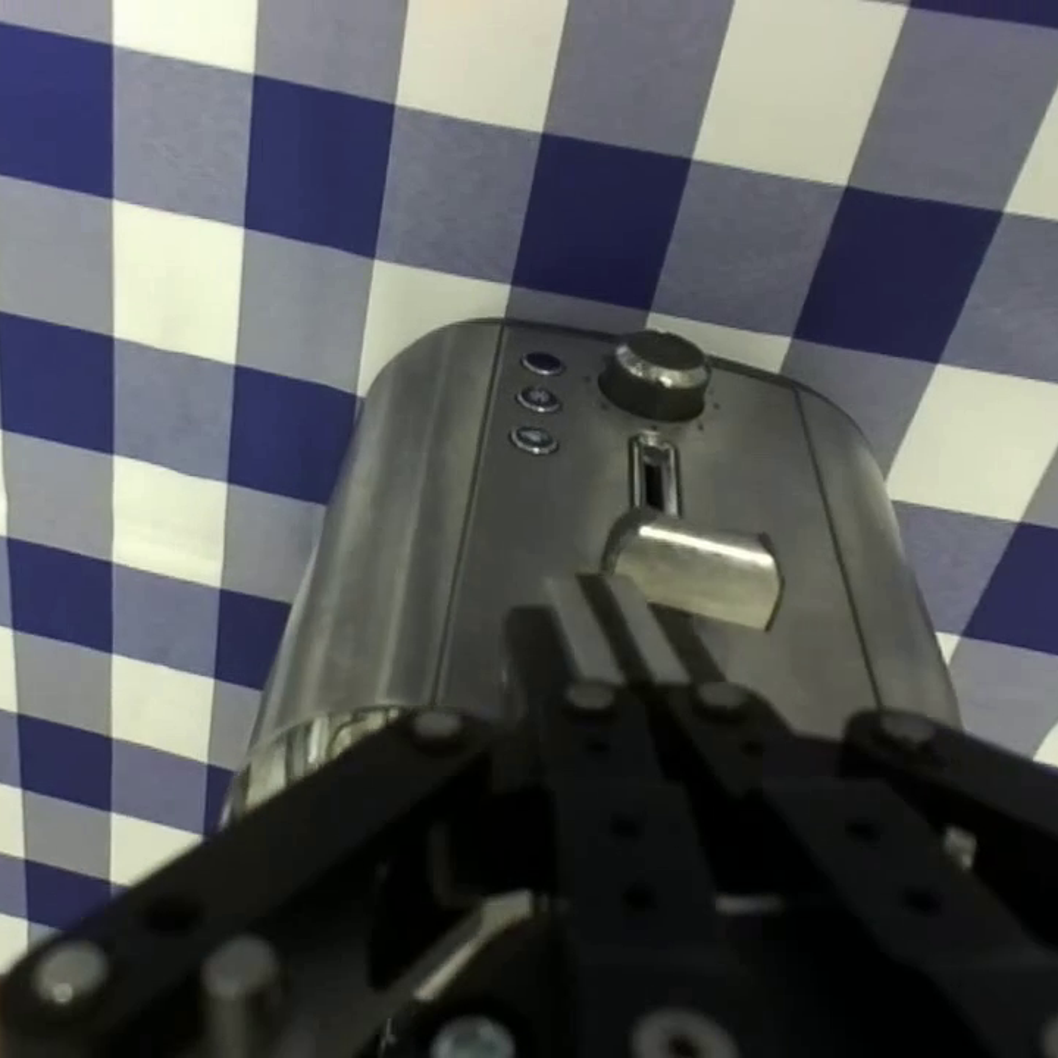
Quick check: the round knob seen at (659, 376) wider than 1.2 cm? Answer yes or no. Yes.
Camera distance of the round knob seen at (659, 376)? 26.2 cm.
